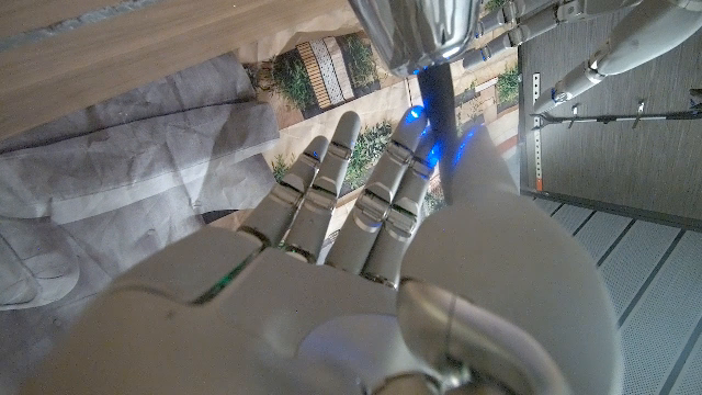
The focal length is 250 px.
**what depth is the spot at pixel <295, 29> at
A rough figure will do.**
~18 inches

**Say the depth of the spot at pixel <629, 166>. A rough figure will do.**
~56 inches

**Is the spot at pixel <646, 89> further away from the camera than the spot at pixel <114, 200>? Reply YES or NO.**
YES

